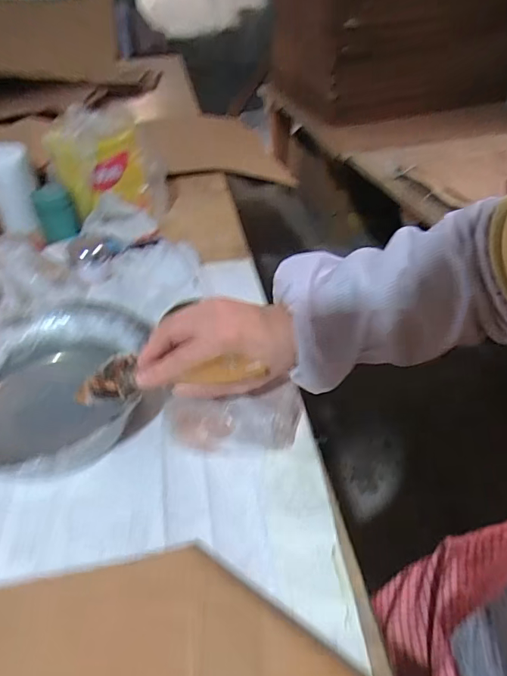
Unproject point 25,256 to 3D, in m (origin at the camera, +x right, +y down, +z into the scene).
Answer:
(-0.333, -0.119, 0.666)

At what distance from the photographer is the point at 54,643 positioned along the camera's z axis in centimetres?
32.2

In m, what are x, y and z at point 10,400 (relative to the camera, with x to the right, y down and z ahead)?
(-0.267, 0.069, 0.501)

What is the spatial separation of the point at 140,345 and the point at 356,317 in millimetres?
254

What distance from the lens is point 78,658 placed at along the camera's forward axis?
0.31 metres

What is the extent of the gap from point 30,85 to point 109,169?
2.868 feet

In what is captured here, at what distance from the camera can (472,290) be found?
370 mm

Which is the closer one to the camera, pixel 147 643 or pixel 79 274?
pixel 147 643

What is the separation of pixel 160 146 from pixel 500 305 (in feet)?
4.11

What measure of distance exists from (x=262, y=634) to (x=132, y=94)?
1.69m

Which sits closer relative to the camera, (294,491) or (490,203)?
(490,203)

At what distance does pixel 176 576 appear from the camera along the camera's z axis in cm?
34.8

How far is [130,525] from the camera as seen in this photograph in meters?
0.41

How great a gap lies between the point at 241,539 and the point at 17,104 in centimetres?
147.9

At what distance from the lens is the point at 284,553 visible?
0.38m

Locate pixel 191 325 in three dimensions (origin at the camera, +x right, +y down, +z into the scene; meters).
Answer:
(-0.049, -0.010, 0.357)

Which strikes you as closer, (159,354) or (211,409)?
(159,354)

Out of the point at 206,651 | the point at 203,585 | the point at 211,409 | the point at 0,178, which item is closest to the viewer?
the point at 206,651

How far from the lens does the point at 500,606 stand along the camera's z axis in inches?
12.46

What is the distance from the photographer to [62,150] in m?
0.76

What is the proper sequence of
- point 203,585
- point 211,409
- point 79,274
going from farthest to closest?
point 79,274 > point 211,409 > point 203,585

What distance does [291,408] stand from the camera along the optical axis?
44.8 cm

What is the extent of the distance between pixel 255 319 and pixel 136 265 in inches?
13.77
